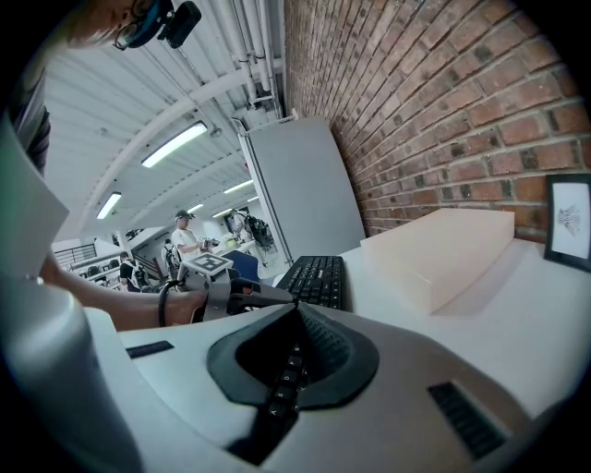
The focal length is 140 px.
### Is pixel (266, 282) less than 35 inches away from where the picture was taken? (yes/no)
No

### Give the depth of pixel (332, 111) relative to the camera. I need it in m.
The depth is 0.726 metres.

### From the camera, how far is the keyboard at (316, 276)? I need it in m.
The depth is 0.329 metres.

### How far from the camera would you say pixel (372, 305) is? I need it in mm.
Maybe 216 millimetres.

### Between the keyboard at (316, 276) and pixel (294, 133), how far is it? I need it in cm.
About 84.5 centimetres, straight-line.

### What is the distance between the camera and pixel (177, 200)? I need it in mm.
Around 3446 millimetres.

